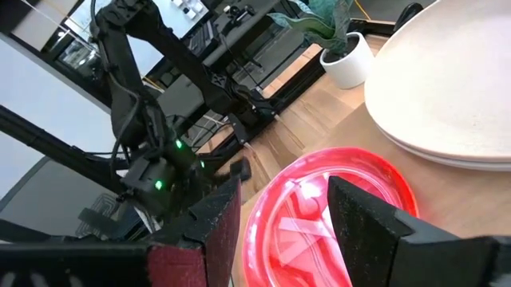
[request] if the hand moves 6 centimeters straight ahead, does it still fall short of the pink plate at (319,215)
[reply] yes
[request] Checking alignment with the pink plate at (319,215): does the arm go left or right?
[reply] right
[request] To aim straight at the pink plate at (319,215), how far up or down in the gripper frame should the gripper travel?
[reply] 9.0 centimeters down
